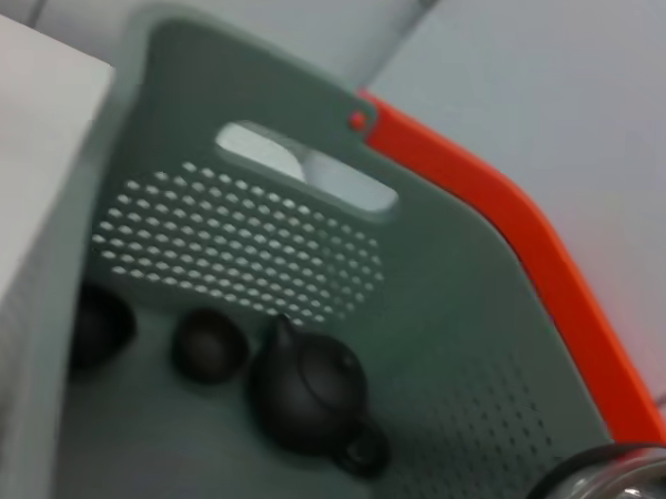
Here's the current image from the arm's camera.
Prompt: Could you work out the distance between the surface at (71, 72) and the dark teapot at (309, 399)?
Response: 0.323 m

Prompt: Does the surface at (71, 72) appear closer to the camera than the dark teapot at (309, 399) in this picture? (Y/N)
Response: N

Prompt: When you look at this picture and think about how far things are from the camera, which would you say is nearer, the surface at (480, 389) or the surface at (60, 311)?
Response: the surface at (60, 311)

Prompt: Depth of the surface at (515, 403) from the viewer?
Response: 0.361 m

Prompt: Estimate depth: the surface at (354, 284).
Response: 0.418 m

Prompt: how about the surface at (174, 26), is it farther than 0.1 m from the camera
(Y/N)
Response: Y

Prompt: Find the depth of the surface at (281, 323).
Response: 0.423 m

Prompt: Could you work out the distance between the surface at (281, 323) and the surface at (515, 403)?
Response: 0.149 m

